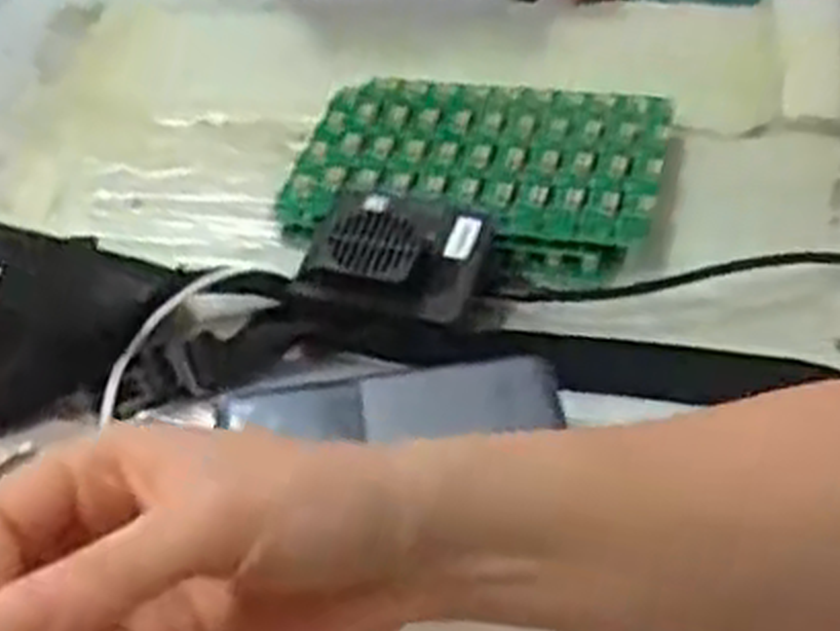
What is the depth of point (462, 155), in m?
0.594
